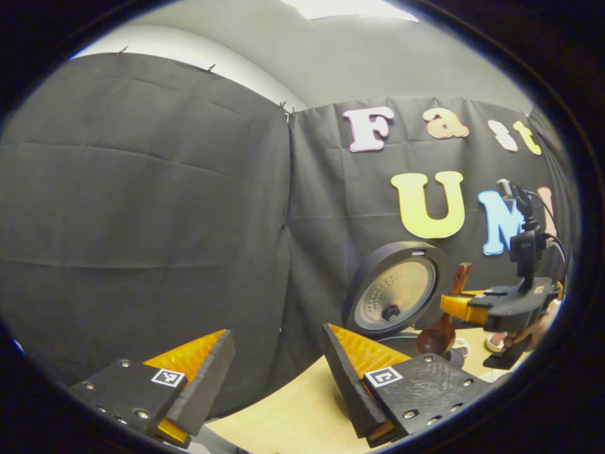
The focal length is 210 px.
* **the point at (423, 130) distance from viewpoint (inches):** 33.8
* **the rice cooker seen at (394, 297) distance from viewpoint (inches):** 16.4
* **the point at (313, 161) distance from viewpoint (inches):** 44.4
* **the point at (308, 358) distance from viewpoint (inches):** 38.1
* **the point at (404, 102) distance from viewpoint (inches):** 36.5
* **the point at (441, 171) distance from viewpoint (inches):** 30.8
